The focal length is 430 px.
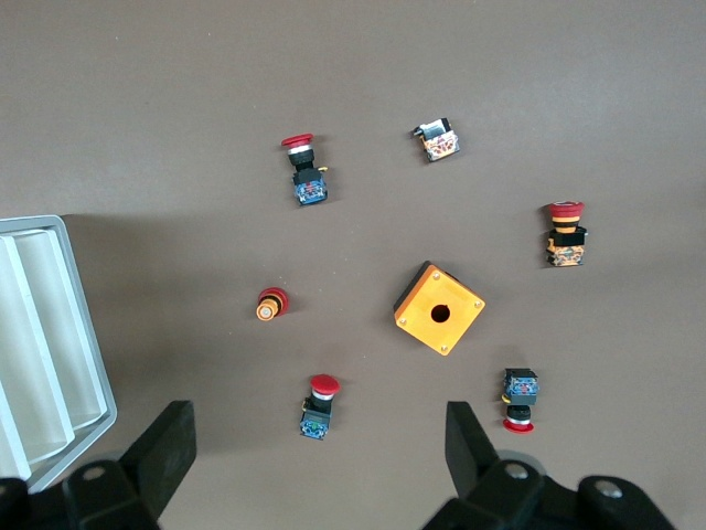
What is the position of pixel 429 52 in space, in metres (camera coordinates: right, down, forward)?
(0.084, -0.248, 0.485)

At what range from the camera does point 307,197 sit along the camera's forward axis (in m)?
0.495

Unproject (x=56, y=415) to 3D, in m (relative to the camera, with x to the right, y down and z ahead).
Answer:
(-0.344, 0.168, 0.487)

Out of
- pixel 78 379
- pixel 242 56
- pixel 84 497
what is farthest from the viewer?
pixel 78 379

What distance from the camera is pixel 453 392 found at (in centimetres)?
57.0

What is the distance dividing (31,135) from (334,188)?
0.372m

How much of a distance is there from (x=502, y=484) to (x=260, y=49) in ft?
1.683

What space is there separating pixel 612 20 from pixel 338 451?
62.7 cm

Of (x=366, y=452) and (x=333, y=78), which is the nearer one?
(x=333, y=78)

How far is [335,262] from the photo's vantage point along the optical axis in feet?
1.761

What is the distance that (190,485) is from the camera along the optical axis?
0.607m

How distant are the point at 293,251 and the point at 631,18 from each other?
0.468m

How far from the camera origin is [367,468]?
59.6cm

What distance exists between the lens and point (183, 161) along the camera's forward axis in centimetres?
51.5

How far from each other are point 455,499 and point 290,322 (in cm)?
47.9

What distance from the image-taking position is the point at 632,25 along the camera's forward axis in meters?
0.476

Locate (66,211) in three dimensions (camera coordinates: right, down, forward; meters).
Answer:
(-0.362, -0.073, 0.530)

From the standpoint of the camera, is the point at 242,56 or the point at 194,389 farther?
the point at 194,389

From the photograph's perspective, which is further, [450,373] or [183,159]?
[450,373]

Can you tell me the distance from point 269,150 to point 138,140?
0.159m

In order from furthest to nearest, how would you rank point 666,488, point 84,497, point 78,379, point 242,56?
point 666,488, point 78,379, point 242,56, point 84,497

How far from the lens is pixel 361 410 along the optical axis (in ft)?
1.894

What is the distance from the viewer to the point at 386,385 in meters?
0.569
